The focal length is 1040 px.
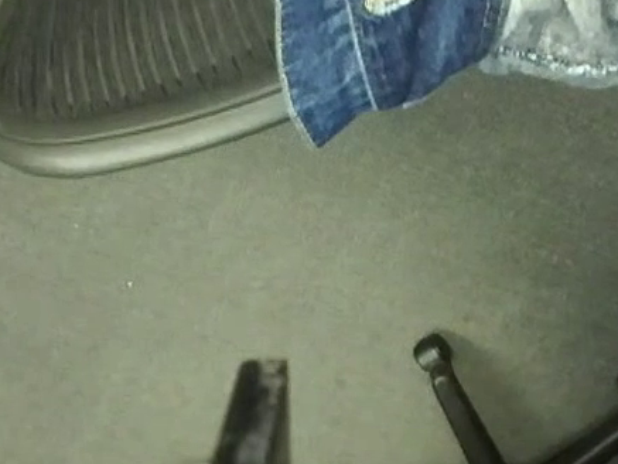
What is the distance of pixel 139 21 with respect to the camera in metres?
0.584

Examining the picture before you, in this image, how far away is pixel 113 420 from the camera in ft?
6.192

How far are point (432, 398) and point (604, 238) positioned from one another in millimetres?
425

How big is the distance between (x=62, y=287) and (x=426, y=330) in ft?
1.989

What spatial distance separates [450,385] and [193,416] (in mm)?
473

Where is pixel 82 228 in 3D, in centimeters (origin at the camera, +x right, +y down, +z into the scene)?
(-35.6, -0.5, 166.4)

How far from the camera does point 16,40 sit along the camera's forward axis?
0.615 meters

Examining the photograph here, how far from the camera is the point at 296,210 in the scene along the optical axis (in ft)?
5.348

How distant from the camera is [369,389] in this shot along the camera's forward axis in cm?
181.2

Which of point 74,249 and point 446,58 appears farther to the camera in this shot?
point 74,249

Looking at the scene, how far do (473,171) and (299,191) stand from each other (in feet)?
0.883

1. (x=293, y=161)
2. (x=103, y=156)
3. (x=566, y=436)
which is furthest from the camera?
(x=566, y=436)

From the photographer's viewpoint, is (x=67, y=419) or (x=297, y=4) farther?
(x=67, y=419)

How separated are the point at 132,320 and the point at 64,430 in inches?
11.66

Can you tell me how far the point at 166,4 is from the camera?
0.584 m

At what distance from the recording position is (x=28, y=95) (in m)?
0.579

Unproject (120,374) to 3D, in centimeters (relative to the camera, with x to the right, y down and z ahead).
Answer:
(-32.7, 24.9, 182.5)

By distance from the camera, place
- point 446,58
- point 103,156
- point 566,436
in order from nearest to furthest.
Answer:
1. point 446,58
2. point 103,156
3. point 566,436

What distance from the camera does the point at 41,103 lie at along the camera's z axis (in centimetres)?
57.0

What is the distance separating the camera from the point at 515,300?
169.0 centimetres

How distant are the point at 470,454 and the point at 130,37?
1.326 m

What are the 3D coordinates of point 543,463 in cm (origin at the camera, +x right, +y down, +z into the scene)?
(40.8, 40.2, 177.1)

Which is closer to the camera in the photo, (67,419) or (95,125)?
(95,125)
